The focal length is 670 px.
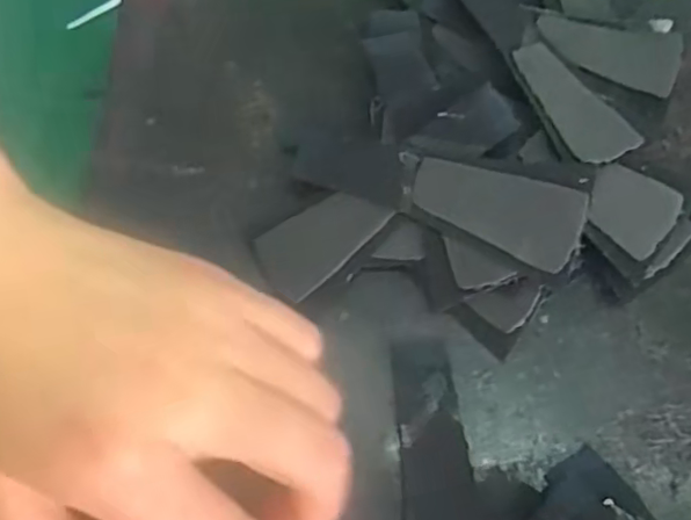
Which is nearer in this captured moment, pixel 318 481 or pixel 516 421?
pixel 318 481

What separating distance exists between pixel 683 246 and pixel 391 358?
0.109 meters

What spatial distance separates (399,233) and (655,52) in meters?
0.123

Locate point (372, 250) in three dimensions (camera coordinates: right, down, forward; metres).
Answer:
(0.010, -0.003, 0.235)

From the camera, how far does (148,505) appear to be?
6.53 inches

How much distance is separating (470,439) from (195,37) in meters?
0.188

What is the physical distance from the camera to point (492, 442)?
0.738ft

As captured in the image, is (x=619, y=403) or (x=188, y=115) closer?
(x=619, y=403)

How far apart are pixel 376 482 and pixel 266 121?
0.454ft

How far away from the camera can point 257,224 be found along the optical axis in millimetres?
246

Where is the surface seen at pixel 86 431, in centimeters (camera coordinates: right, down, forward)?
(-6.2, 4.1, 16.0)

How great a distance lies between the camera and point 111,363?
169mm

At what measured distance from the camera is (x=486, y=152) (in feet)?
0.762

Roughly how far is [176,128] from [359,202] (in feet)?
0.264

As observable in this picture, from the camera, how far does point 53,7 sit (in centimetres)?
123.8

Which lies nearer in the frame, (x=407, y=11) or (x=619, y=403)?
(x=619, y=403)

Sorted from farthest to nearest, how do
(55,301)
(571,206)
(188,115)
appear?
(188,115), (571,206), (55,301)

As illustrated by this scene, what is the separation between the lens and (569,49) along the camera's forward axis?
0.261 meters

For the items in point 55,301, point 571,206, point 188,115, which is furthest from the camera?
point 188,115

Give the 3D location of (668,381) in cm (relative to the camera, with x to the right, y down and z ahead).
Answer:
(11.3, 4.2, 23.5)

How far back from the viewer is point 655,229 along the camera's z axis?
231 millimetres

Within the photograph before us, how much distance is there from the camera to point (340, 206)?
238 mm

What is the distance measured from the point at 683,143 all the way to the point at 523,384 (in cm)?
11.6
